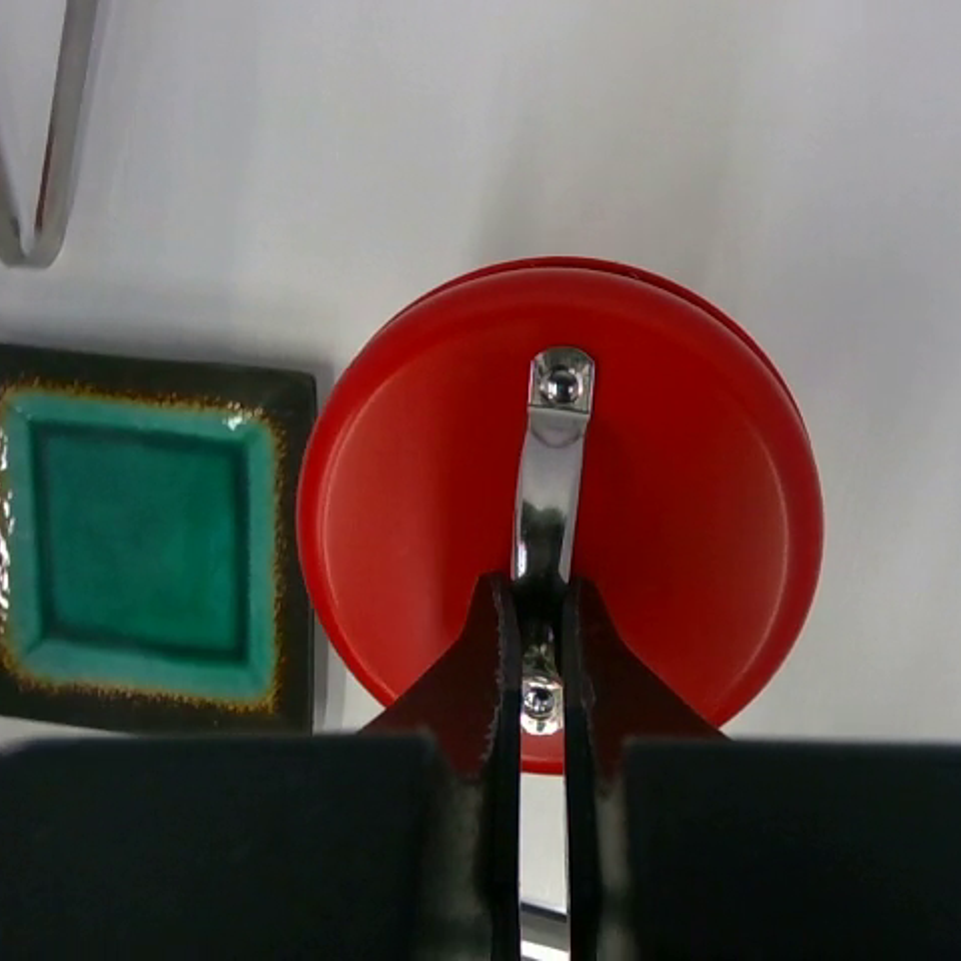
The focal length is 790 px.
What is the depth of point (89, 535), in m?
0.416
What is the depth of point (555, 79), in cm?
35.0
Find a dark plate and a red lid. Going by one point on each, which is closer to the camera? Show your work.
Dark plate: at (117, 489), depth ~ 40.8 cm
Red lid: at (699, 509), depth ~ 14.4 cm
Compare the depths: 14.4 < 40.8
Closer: red lid
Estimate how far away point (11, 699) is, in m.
0.429
